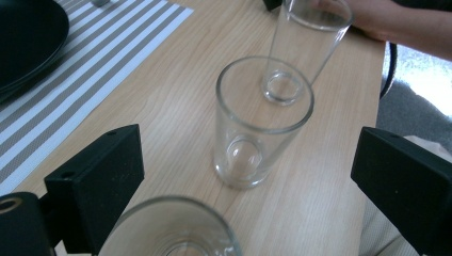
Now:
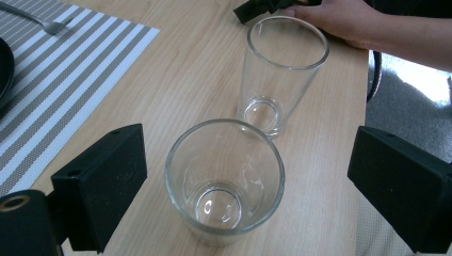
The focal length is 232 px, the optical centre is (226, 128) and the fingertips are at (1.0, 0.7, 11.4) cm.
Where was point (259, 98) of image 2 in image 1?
[282, 72]
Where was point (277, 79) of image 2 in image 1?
[304, 48]
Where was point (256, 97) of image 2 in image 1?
[280, 71]
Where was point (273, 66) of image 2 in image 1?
[305, 27]
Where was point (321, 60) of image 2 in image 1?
[347, 23]
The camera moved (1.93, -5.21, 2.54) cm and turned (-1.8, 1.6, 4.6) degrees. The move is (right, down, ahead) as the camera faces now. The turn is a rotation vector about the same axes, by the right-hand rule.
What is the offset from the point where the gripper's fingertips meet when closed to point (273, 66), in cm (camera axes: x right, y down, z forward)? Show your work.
Same point in image 1: (305, 27)
Lens distortion: small
Corrected for the turn = (305, 27) rotated by (1.8, -1.6, -4.6) degrees = (290, 13)
Disparity in y = 13 - 66 = -53 px
Pixels from centre = 13 - 128 = -115 px
Depth = (focal length · move down - pixels from centre · move ahead) / disparity = (232 · (-5.21) - (-115) · 2.54) / (-53) = (-1208.72 - (-292.1)) / (-53) = -916.62 / (-53) = 17.3 cm
Right of the camera = (x - centre x) · depth / focal length = (273 - 226) · 17.3 / 232 = 3.5 cm
Down from the camera = (y - centre y) · depth / focal length = (66 - 128) · 17.3 / 232 = -4.6 cm
Offset = (right, down, depth) - fingertips = (3.5, -4.6, 17.3) - (1.0, 0.7, 11.4) = (2.5, -5.3, 5.9) cm
Between the fingers? no
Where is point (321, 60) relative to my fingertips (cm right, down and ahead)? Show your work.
Same point in image 1: (347, 23)
Lens distortion: small
Corrected for the turn = (347, 23) rotated by (1.8, -1.6, -4.6) degrees = (332, 6)
Disparity in y = 6 - 60 = -54 px
Pixels from centre = 6 - 128 = -122 px
Depth = (focal length · move down - pixels from centre · move ahead) / disparity = (232 · (-5.21) - (-122) · 2.54) / (-54) = (-1208.72 - (-309.88)) / (-54) = -898.84 / (-54) = 16.6 cm
Right of the camera = (x - centre x) · depth / focal length = (321 - 226) · 16.6 / 232 = 6.8 cm
Down from the camera = (y - centre y) · depth / focal length = (60 - 128) · 16.6 / 232 = -4.9 cm
Offset = (right, down, depth) - fingertips = (6.8, -4.9, 16.6) - (1.0, 0.7, 11.4) = (5.8, -5.6, 5.2) cm
Between the fingers? no
